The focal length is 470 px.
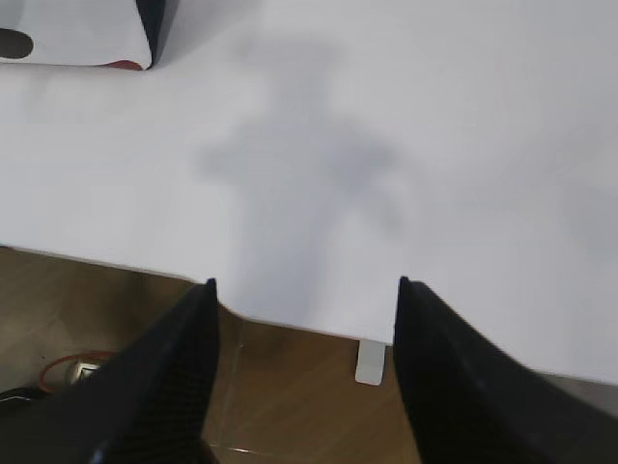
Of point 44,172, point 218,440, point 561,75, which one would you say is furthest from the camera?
point 218,440

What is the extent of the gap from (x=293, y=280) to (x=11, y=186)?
258 millimetres

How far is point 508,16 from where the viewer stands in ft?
1.83

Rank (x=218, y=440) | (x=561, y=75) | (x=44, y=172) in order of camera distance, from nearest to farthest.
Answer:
1. (x=44, y=172)
2. (x=561, y=75)
3. (x=218, y=440)

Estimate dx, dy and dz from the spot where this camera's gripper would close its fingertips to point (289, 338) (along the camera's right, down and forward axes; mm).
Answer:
(-57, 300, 1123)

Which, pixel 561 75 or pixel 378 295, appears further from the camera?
pixel 561 75

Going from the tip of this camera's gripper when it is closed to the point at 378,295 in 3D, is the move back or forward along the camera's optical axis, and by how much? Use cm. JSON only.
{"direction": "forward", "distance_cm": 30.6}

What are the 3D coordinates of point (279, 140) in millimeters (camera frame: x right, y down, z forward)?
(-31, -73, 465)

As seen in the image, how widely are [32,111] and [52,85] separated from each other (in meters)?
0.03

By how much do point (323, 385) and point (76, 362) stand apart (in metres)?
0.60

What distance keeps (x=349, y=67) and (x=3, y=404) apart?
935 mm

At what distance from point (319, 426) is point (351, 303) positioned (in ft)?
2.91

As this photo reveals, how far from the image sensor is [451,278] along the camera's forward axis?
0.44 metres

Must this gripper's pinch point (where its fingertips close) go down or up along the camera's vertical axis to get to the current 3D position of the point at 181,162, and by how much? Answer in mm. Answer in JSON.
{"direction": "up", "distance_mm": 74}

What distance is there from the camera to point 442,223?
1.505 ft

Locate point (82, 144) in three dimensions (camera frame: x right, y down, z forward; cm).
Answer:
(-20.9, -6.4, 43.7)

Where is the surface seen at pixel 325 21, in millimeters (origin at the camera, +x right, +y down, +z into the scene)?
(16, -211, 521)

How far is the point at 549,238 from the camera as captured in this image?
1.537 feet

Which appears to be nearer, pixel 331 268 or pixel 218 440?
pixel 331 268

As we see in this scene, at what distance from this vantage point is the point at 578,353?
1.423ft

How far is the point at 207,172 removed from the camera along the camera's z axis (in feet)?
1.46

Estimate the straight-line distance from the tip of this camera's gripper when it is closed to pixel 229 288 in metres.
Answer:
0.30

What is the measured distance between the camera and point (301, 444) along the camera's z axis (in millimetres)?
1169

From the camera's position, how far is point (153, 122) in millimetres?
454

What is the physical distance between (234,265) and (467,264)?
218 mm

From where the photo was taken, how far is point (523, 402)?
7.0 cm

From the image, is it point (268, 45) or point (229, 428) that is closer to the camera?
point (268, 45)
